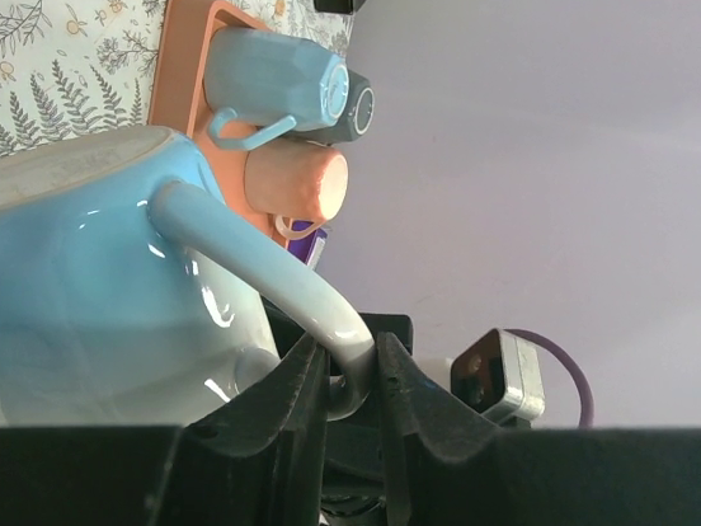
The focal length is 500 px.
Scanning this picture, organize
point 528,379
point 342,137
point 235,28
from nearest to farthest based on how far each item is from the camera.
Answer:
point 528,379 < point 235,28 < point 342,137

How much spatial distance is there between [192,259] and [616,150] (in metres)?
0.712

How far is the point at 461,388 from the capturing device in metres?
0.252

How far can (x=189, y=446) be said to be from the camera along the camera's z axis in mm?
35

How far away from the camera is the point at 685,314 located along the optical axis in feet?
2.186

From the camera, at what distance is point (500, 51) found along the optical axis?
723 mm

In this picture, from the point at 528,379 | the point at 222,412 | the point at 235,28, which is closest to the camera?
the point at 222,412

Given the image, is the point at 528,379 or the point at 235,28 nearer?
the point at 528,379

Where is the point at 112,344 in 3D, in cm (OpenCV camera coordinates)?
(-6.0, 2.1, 12.5)

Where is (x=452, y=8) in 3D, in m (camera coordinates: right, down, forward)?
(0.151, -0.374, 0.739)

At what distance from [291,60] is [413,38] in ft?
1.342

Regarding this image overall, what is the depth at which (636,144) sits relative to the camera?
2.227 feet

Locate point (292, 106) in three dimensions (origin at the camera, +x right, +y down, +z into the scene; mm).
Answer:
(-48, -131, 423)

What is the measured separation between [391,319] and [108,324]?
0.161 meters

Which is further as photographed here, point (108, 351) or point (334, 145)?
point (334, 145)

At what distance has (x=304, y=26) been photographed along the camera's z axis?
0.618m

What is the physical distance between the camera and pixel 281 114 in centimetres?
43.1

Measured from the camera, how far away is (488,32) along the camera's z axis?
0.727 m

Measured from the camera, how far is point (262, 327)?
0.150 meters

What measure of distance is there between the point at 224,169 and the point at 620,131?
0.538m

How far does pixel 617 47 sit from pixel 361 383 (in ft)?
2.405

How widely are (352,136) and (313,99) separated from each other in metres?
0.100

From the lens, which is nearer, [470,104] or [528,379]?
[528,379]
